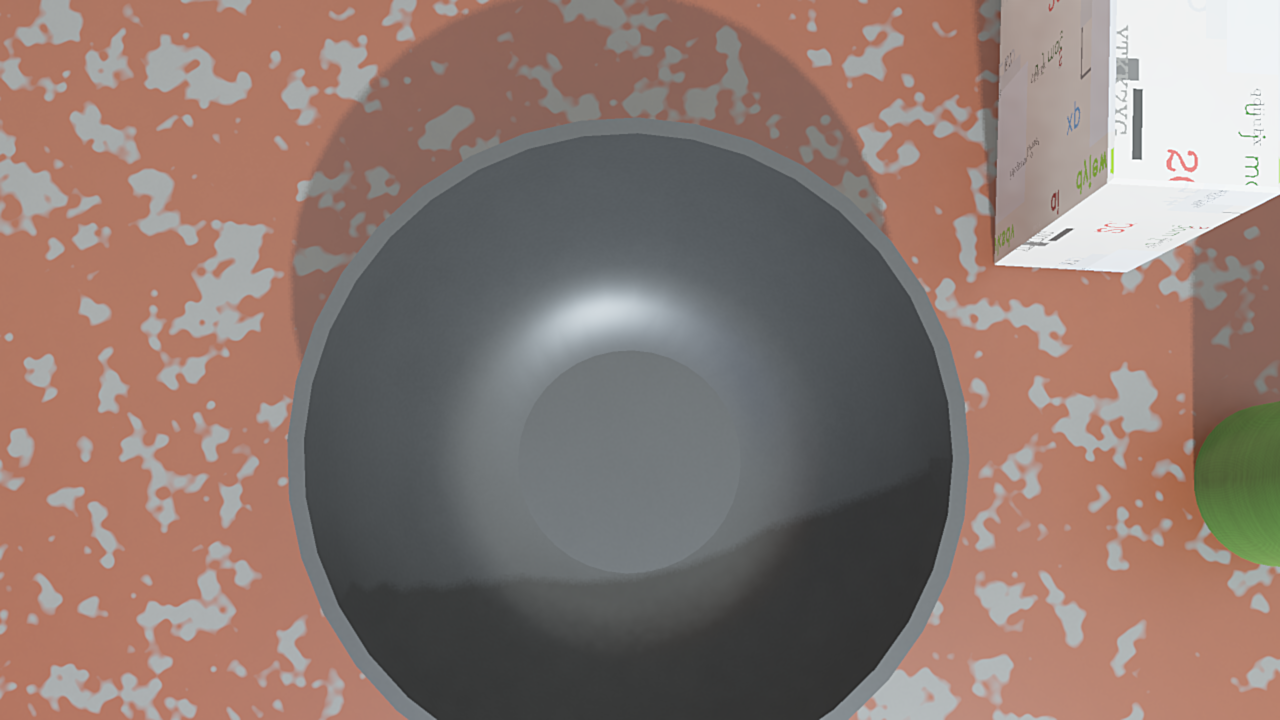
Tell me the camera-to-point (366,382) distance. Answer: 26.8 centimeters from the camera.
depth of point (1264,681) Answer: 29.2 centimeters, roughly.
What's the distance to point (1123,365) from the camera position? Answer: 30.0 centimeters.
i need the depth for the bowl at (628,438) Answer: 29.4 centimeters or so.
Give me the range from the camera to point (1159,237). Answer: About 26.7 centimeters from the camera.
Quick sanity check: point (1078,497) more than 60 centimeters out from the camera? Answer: No
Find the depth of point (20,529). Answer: The camera is 29.5 centimeters from point (20,529).
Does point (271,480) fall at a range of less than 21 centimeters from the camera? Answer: No
